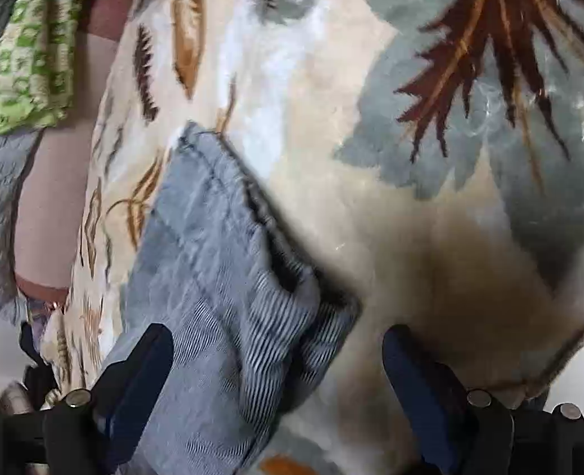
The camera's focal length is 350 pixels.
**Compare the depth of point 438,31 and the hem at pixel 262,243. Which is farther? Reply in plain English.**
Measured from the camera, the farther of point 438,31 and the hem at pixel 262,243 is the hem at pixel 262,243.

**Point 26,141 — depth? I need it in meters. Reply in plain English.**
The camera sees point 26,141 at a depth of 0.522 meters.

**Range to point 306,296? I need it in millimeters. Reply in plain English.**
The camera is separated from point 306,296 by 117 millimeters.

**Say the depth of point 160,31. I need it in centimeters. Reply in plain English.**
In this image, the depth of point 160,31 is roughly 32.6 centimeters.

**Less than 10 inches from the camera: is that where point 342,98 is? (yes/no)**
Yes.

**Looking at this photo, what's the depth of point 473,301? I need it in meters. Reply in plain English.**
The range from the camera to point 473,301 is 0.094 meters.

